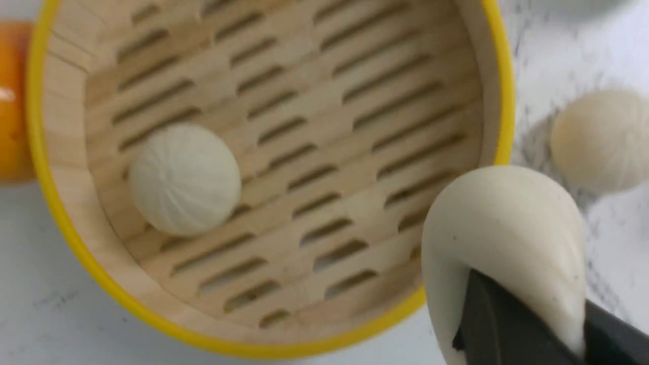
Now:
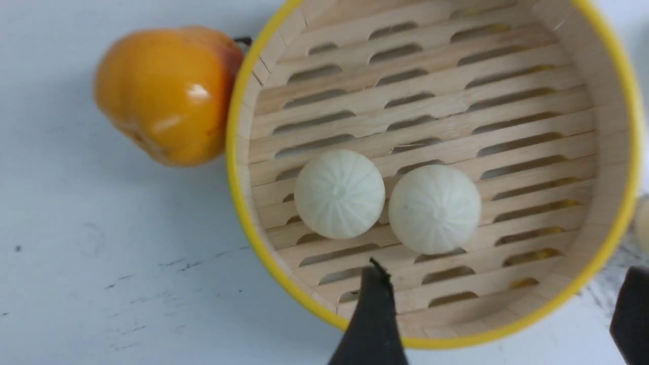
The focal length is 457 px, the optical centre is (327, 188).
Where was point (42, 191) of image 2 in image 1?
out of view
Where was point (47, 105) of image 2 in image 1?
out of view
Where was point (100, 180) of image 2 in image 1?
out of view
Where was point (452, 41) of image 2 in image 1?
out of view
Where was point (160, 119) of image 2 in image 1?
out of view
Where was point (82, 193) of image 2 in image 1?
out of view
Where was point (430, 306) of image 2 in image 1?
on the gripper
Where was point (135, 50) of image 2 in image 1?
out of view
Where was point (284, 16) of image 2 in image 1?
out of view
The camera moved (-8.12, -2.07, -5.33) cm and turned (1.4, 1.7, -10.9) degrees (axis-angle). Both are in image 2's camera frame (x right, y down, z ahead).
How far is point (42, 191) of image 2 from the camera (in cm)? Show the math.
In image 1: out of view, so can't triangulate
Estimated depth ≈ 32.9 cm
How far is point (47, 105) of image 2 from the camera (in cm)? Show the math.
In image 1: out of view, so can't triangulate
Estimated depth ≈ 33.0 cm
